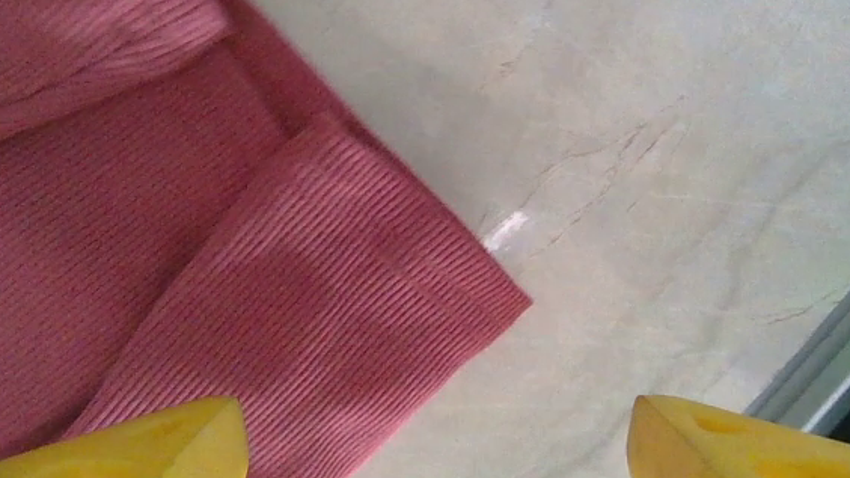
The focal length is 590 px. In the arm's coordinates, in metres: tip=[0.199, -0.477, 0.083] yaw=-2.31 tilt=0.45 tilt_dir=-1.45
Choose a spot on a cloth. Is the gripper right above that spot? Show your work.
Cloth: pixel (189, 228)
Going straight down, the gripper lands at: (374, 330)
Error right in the picture ≈ -0.040 m
Error up in the picture ≈ 0.024 m
Picture right, in the arm's axes = (cos(yaw), sin(yaw)) = (cos(-2.31), sin(-2.31)) = (-0.674, -0.739)
Picture up, in the arm's axes = (-sin(yaw), cos(yaw)) = (0.739, -0.674)
Move = error right × picture right + error up × picture up = -0.040 × (-0.674, -0.739) + 0.024 × (0.739, -0.674) = (0.045, 0.013) m
Target = tip + move = (0.199, -0.477) + (0.045, 0.013) = (0.244, -0.464) m
Distance to move = √(0.045² + 0.013²) = 0.047 m
Lined up (within 0.02 m)? 0.047 ≥ 0.02, so no
